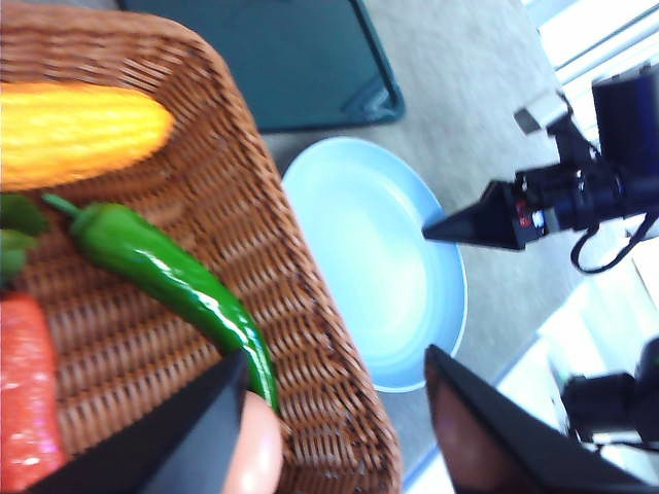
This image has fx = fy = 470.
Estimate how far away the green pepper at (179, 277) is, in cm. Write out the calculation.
True size ≈ 2.7 cm
Opposite edges: (160, 301), (195, 259)
Apparent size = √((195 - 160)² + (301 - 259)²) = 55 px
Distance from the camera = focal length × true size / apparent size = 470 × 2.7 / 55 = 23.1 cm
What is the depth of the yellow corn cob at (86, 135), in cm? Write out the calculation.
True size ≈ 4.5 cm
Opposite edges: (86, 83), (86, 177)
Apparent size = 177 - 83 = 94 px
Distance from the camera = focal length × true size / apparent size = 470 × 4.5 / 94 = 22.5 cm
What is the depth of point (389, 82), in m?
0.488
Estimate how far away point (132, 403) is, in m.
0.232
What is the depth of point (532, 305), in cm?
54.7
